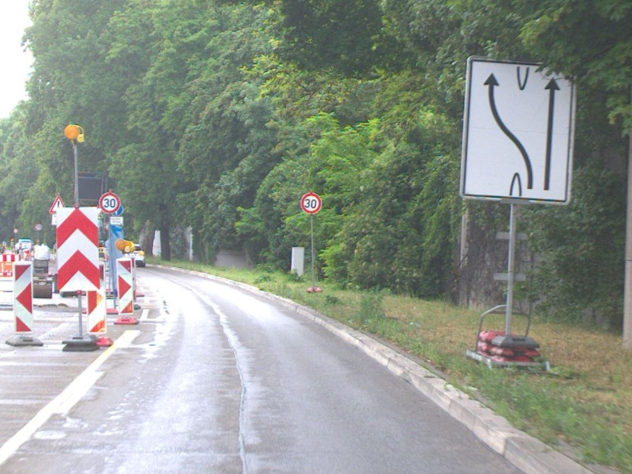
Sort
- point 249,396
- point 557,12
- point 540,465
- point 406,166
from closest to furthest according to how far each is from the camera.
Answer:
point 540,465 < point 249,396 < point 557,12 < point 406,166

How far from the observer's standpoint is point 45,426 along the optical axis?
54.7 ft

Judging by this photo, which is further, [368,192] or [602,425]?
[368,192]

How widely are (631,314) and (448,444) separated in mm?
17476

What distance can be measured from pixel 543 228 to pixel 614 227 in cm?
496

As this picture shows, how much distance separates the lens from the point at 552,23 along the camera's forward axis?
21.4 metres

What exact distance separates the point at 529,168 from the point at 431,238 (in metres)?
37.7

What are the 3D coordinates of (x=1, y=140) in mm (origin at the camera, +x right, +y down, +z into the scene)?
(-4429, -1346, 28895)

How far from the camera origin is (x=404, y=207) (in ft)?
205

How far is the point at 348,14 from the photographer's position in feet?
158

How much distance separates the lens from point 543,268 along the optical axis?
3665 centimetres

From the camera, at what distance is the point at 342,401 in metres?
19.9

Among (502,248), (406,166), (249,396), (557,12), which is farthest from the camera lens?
(406,166)

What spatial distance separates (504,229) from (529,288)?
25.4ft

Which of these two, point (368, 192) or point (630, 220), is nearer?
point (630, 220)

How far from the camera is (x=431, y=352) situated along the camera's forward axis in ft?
87.6

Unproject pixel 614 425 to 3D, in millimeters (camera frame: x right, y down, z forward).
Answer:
(2326, 1456, 15960)

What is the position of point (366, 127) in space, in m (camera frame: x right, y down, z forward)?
(1.62, -3.45, 65.24)

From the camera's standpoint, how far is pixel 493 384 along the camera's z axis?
68.2 feet

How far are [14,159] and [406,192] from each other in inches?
1315

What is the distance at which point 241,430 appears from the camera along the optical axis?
1657cm

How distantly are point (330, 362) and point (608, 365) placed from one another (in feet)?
13.6

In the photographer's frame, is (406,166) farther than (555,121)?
Yes
